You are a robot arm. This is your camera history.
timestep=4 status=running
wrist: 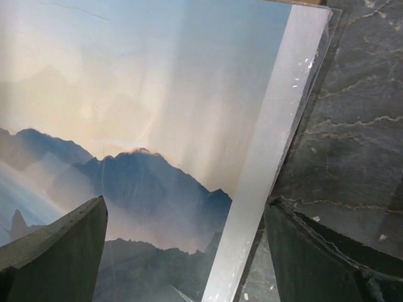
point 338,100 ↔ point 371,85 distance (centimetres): 1.3
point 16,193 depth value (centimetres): 26.3
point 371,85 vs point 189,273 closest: point 371,85
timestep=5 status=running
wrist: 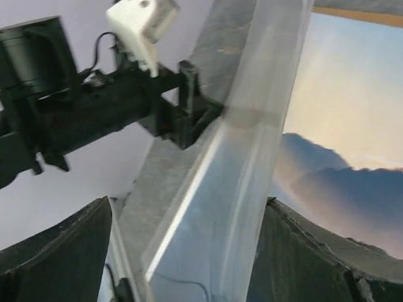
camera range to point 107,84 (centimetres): 32.9
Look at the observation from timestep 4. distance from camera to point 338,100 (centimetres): 14.1
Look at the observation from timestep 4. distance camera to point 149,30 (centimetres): 18.4
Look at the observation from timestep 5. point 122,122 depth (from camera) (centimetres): 33.9
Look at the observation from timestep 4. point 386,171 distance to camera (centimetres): 13.4
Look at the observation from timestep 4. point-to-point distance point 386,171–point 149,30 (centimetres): 13.3
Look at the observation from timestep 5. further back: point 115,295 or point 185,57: point 185,57
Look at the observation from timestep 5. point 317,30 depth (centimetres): 32.7
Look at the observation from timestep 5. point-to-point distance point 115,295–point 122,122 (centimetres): 34.7
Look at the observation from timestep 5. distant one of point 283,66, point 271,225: point 283,66
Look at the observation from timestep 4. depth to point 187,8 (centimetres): 17.1
